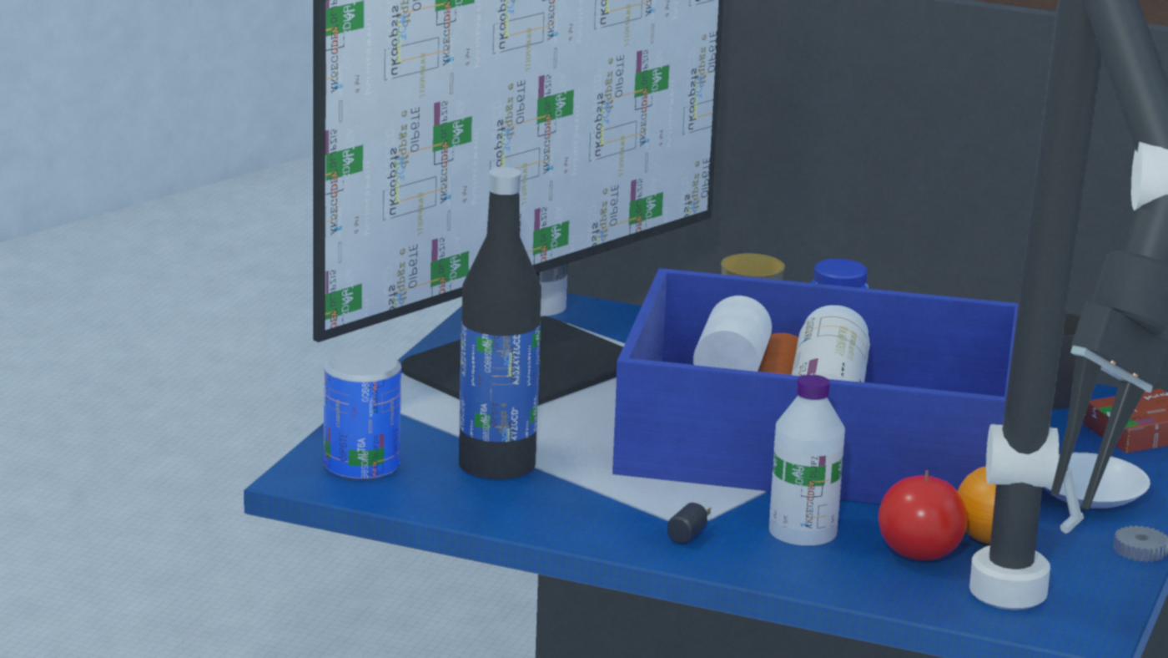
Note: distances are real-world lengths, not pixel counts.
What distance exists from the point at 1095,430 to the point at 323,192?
32.66 inches

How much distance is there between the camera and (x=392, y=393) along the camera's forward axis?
2755 mm

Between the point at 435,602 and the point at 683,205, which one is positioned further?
the point at 435,602

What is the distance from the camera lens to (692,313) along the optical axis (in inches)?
118.11

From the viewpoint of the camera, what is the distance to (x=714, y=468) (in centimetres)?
278.4

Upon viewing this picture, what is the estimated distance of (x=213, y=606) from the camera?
4.159m

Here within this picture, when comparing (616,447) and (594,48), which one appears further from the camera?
(594,48)

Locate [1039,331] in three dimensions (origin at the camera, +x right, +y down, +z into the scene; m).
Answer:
(0.388, 0.002, 2.450)

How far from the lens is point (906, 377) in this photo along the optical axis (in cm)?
298.3

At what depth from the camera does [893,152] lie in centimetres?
328.8

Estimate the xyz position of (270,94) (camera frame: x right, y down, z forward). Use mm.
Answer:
(-646, -482, 5921)

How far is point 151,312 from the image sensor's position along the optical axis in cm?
520.4

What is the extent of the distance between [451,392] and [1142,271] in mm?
967

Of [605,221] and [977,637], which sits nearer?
[977,637]

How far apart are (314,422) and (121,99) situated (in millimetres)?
1140

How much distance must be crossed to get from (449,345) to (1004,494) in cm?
74.6

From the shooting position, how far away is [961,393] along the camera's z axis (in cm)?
271.7
